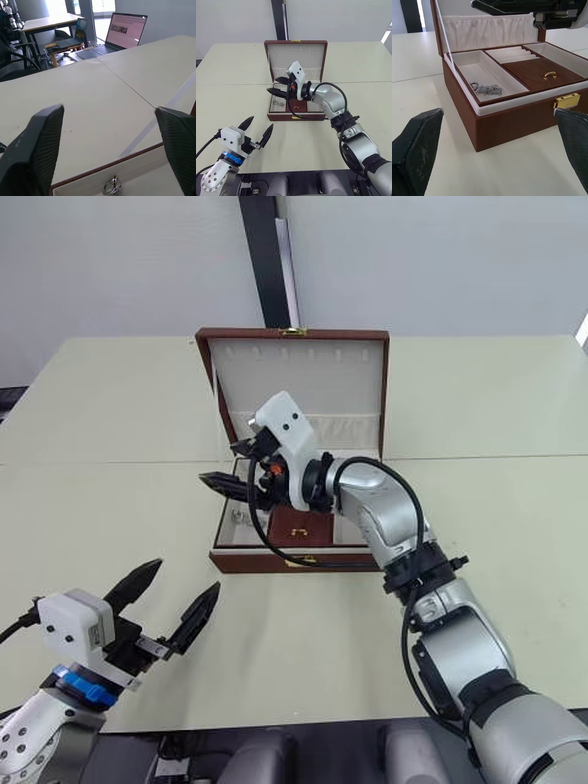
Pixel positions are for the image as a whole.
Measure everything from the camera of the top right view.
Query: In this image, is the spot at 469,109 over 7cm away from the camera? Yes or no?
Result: yes
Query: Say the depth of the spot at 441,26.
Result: about 26.8cm
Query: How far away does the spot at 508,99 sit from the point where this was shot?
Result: about 16.7cm
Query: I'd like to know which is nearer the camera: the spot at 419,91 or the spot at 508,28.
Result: the spot at 419,91
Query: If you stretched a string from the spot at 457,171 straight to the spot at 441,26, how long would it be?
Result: about 22.7cm
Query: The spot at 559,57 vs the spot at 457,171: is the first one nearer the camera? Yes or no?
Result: no
